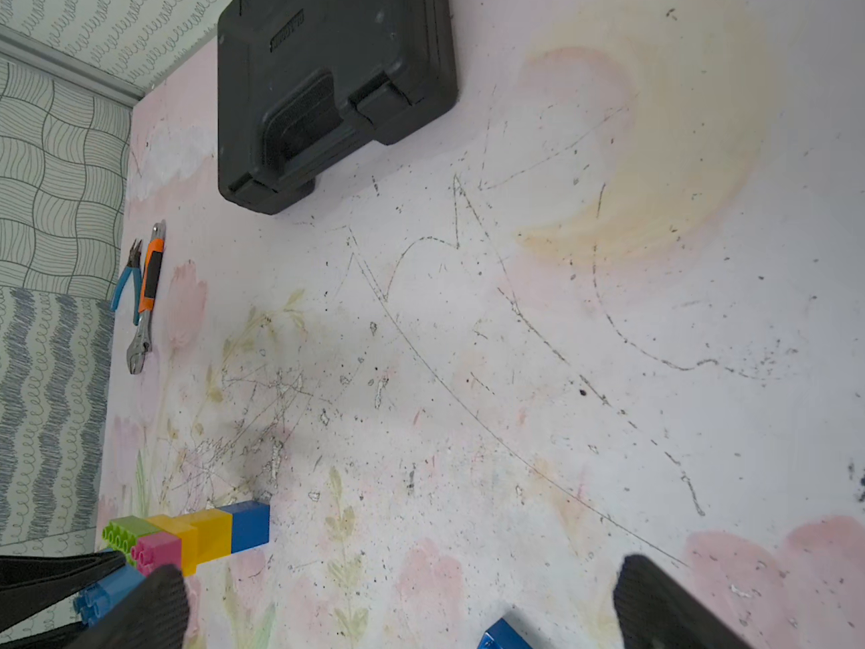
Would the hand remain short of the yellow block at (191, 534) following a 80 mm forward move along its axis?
Yes
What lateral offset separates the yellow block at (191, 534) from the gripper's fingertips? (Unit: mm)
162 mm to the left
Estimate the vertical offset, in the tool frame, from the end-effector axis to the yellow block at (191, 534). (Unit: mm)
203 mm down
